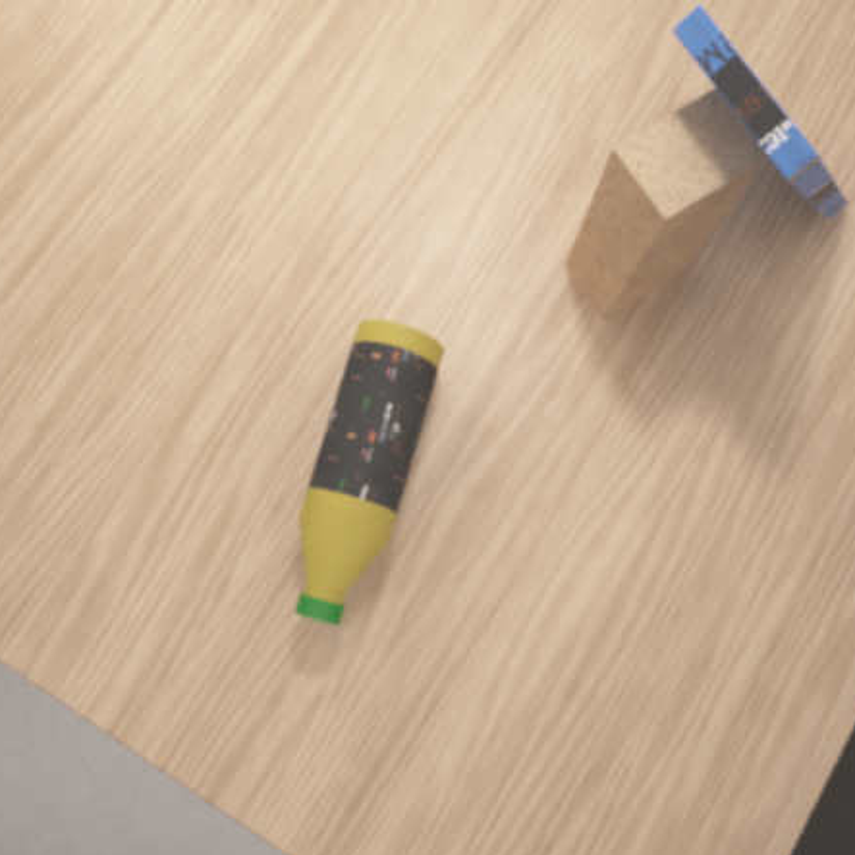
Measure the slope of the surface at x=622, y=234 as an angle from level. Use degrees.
90 deg

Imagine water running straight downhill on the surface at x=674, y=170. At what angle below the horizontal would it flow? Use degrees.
0 deg

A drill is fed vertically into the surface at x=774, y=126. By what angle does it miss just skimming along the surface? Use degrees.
53 deg

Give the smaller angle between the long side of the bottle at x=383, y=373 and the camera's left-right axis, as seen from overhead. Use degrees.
74 deg

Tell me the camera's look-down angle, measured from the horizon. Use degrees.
77 deg

